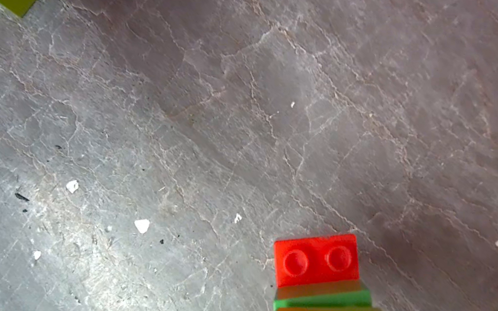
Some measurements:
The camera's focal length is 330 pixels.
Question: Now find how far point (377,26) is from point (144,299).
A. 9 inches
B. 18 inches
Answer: A

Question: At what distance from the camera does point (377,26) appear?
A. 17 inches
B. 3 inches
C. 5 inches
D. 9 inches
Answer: D

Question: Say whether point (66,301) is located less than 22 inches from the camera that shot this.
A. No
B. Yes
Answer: B

